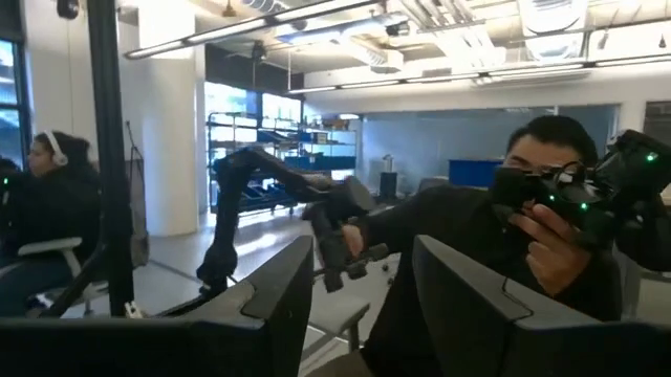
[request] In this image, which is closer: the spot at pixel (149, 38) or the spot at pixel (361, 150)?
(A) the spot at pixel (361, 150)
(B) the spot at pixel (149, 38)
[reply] (B) the spot at pixel (149, 38)
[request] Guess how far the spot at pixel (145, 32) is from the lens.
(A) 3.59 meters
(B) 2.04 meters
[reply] (A) 3.59 meters
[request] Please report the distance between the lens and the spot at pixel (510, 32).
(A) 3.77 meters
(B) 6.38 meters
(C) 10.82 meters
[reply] (A) 3.77 meters
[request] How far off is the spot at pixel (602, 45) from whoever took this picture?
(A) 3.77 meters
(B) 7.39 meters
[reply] (A) 3.77 meters
